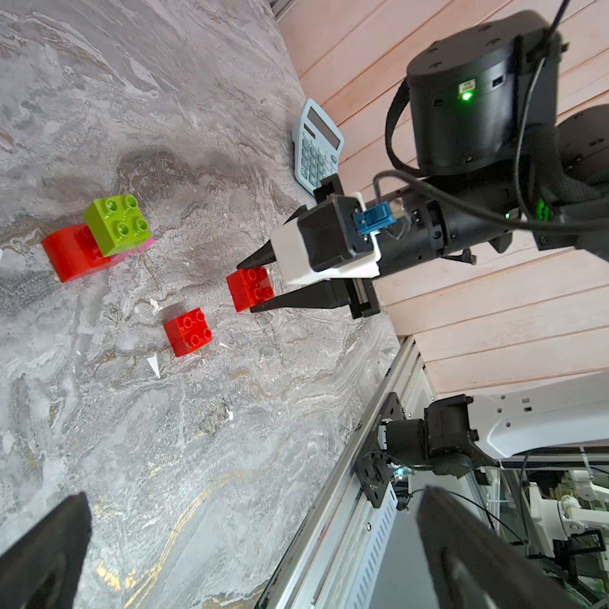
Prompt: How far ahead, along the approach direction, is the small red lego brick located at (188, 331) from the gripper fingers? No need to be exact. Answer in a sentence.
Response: Along the tool axis, the small red lego brick located at (188, 331) sits beyond the tool tip by 0.20 meters.

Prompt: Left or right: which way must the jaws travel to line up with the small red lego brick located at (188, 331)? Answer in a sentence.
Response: The lateral correction needed for the small red lego brick located at (188, 331) is to the left.

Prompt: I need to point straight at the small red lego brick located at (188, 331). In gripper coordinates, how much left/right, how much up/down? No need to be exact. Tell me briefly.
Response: Shift 0.06 meters left and 0.06 meters down.

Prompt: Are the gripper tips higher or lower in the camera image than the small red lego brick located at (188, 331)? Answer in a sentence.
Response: The gripper tips are lower in the camera image.

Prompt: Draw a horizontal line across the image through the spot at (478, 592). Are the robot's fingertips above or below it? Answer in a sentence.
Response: The robot's fingertips appear above the spot at (478, 592) in the image.

